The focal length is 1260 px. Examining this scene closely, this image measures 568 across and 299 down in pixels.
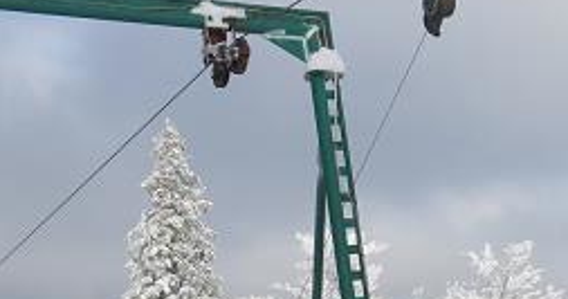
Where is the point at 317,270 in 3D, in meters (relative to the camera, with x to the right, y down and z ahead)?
(0.38, 1.37, 14.28)

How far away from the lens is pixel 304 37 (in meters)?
15.2

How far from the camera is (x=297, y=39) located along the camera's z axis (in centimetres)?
1518

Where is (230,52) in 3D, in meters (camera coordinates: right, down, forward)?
(-0.61, -1.11, 14.75)

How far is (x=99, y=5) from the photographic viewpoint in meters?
14.6

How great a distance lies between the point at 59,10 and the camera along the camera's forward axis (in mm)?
14412

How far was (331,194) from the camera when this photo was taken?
14335mm

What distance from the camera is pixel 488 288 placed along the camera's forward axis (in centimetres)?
3360

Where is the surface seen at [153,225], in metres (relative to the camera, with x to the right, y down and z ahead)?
(-3.20, 1.90, 31.97)

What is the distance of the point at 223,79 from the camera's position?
48.7ft

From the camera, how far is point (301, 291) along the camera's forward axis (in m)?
35.9

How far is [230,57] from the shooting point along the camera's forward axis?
14734mm
